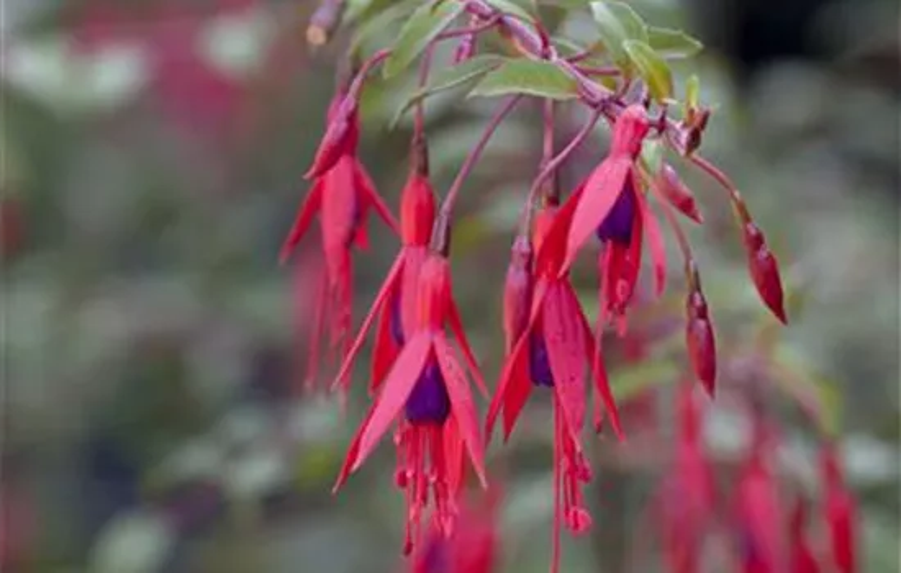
camera-to-drooping stem at [462, 175] distance: 0.502 m.
camera depth of the fuchsia flower at [426, 406]: 0.492 m.
lens-to-dark green leaf at [452, 79] distance: 0.515 m.
lens-to-green leaf at [528, 81] distance: 0.501 m.
the point at [408, 359] range from camera: 0.496 m.
